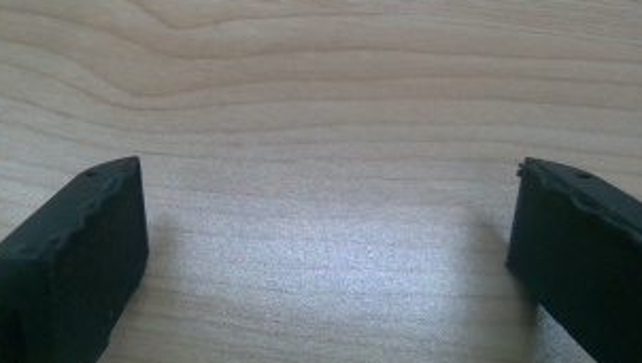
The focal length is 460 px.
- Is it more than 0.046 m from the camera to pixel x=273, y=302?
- Yes
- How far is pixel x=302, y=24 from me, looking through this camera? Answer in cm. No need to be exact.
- Approximately 13 cm
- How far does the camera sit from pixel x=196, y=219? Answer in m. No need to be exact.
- Approximately 0.11 m
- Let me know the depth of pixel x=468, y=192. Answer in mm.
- Approximately 114 mm
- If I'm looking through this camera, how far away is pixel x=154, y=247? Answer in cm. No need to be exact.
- Approximately 10 cm
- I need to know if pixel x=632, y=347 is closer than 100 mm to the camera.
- Yes
